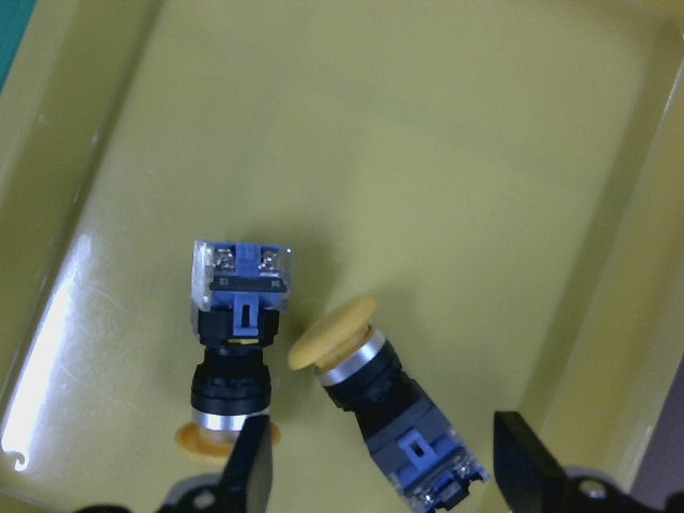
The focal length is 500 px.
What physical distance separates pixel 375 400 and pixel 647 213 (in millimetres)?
135

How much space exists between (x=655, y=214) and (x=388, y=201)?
0.11 metres

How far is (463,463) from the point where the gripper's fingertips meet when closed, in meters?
0.04

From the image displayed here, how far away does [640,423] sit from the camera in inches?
7.25

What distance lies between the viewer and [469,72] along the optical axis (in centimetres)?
20.9

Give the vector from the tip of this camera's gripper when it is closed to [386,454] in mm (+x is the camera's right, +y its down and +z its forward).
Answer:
(3, 11, 12)

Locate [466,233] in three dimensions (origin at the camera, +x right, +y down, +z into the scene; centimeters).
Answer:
(5.1, -1.0, 21.0)

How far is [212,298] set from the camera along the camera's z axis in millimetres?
167

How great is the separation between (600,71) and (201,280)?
7.28 inches

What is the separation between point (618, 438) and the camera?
7.24 inches

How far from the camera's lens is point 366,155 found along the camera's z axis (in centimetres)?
20.8

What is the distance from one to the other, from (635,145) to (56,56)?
0.756ft

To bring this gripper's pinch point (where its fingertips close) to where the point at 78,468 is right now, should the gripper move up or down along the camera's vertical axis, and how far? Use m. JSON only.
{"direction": "down", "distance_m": 0.030}

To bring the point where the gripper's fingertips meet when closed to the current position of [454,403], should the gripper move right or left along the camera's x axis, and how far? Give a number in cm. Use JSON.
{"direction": "right", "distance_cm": 3.5}

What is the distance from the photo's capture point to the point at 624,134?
0.693 feet

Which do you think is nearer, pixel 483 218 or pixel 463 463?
pixel 463 463

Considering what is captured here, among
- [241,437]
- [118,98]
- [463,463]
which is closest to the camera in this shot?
[241,437]

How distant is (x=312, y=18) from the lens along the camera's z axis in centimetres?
20.7

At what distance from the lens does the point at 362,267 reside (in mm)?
208

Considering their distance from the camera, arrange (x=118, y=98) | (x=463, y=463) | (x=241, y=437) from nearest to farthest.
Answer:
(x=241, y=437) < (x=463, y=463) < (x=118, y=98)

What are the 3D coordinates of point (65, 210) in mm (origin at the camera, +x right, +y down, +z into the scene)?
(-112, -19, 199)

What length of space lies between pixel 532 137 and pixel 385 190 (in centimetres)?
6.7

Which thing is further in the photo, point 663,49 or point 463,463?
point 663,49

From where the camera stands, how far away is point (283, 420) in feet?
0.68

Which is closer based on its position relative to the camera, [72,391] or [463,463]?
[463,463]

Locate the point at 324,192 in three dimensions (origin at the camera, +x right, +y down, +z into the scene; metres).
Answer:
(-0.008, -0.027, 0.207)

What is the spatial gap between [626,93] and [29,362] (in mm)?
274
